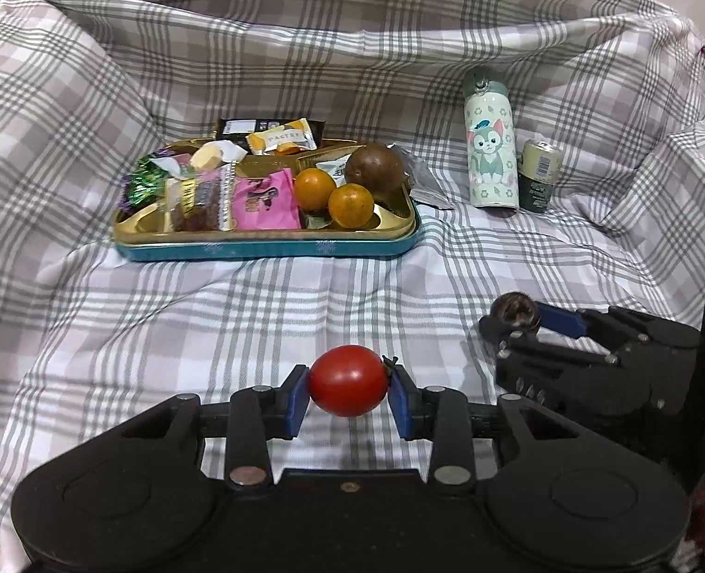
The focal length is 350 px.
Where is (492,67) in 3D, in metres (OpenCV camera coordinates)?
(0.185, -0.290, 0.364)

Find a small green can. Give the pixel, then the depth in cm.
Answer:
(540,175), 39.4 cm

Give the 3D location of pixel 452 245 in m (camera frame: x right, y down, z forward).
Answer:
(0.105, -0.044, 0.351)

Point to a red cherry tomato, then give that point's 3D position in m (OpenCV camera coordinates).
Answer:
(348,381), at (-0.001, 0.038, 0.135)

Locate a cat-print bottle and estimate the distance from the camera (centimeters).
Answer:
(490, 145), 37.6 centimeters

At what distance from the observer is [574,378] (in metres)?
0.133

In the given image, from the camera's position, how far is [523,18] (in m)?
0.314

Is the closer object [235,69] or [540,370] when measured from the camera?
[540,370]

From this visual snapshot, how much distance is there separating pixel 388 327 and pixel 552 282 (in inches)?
7.86

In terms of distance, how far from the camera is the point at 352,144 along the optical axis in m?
0.426

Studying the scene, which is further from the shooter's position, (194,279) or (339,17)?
(339,17)

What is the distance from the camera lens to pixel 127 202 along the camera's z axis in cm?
28.8

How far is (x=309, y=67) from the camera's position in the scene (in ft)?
1.180

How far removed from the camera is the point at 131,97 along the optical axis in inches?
12.91

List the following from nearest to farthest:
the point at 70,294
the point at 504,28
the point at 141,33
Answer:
the point at 70,294, the point at 141,33, the point at 504,28

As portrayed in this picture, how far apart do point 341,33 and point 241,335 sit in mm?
355

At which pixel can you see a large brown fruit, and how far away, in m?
[375, 168], 0.323 m

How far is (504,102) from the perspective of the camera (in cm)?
37.0

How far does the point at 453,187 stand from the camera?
17.31 inches

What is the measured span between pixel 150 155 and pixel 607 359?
1.554 ft

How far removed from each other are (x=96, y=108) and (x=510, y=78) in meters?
0.532
